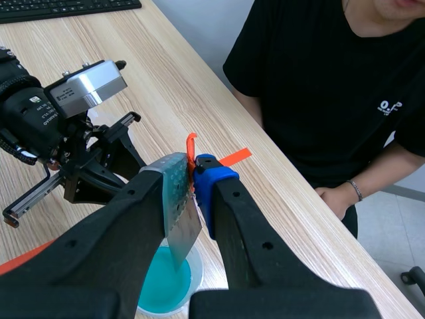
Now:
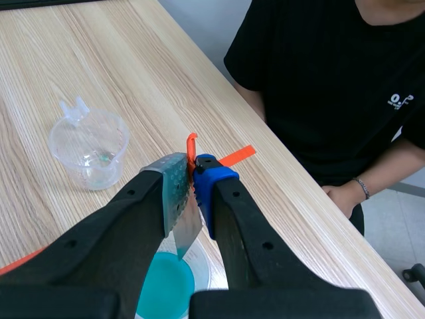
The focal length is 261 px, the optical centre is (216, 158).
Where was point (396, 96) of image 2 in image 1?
[385, 103]
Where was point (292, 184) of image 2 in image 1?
[285, 184]
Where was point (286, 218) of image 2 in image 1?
[279, 216]
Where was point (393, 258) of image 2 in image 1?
[391, 261]
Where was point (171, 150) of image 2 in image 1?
[171, 151]
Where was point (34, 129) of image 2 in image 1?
hidden
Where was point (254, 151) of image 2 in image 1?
[250, 154]
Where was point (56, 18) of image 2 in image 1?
[67, 29]
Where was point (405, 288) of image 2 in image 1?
[391, 283]
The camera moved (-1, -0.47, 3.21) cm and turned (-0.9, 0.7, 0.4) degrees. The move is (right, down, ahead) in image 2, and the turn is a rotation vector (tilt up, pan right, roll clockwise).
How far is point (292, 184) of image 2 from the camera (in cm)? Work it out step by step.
Same point in image 1: (285, 184)
Lens distortion: small
With the camera's turn undone = (285, 184) rotated by (0.9, -0.7, -0.4) degrees = (282, 179)
Disparity in x = 282 - 292 = -10 px
Pixels from centre = 282 - 216 = 66 px
Depth = (focal length * move right - pixels from centre * move ahead) / disparity = (261 * (-1) - 66 * 3.21) / (-10) = (-261 - 211.86) / (-10) = -472.86 / (-10) = 47.3 cm
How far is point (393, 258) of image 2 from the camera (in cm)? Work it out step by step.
Same point in image 1: (391, 261)
Lens distortion: small
With the camera's turn undone = (391, 261) rotated by (0.9, -0.7, -0.4) degrees = (386, 254)
Disparity in x = 386 - 393 = -7 px, too small to triangulate
Depth ≈ 125.3 cm
